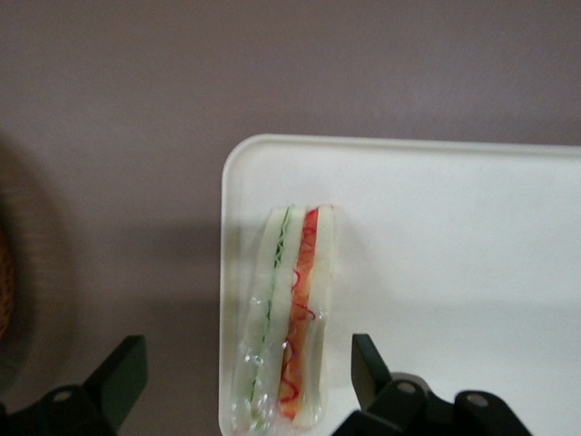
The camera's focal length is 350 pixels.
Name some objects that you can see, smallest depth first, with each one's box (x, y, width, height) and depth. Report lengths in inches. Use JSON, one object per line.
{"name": "wrapped sandwich", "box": [232, 205, 101, 228], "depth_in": 8.9}
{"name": "white plastic tray", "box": [220, 135, 361, 300], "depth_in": 10.3}

